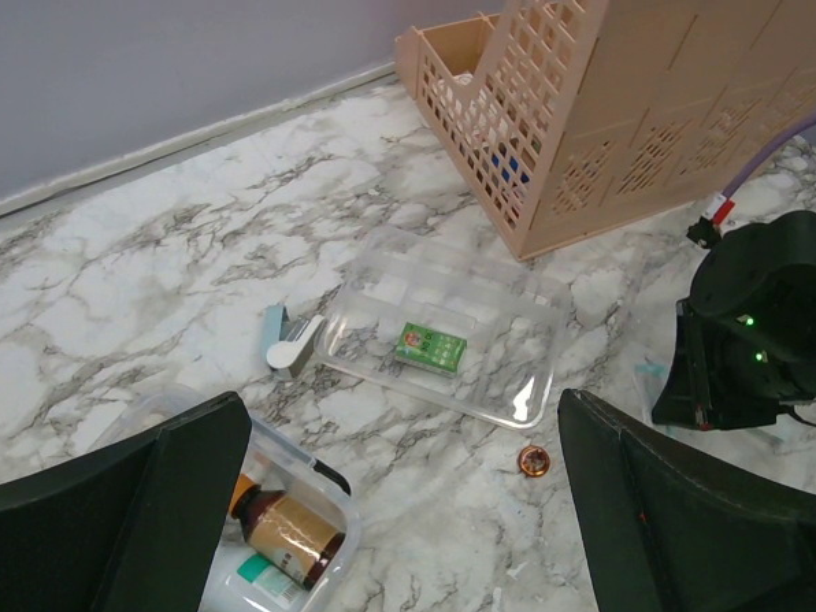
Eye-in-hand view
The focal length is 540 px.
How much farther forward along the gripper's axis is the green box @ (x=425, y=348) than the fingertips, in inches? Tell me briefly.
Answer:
Looks like 8.3 inches.
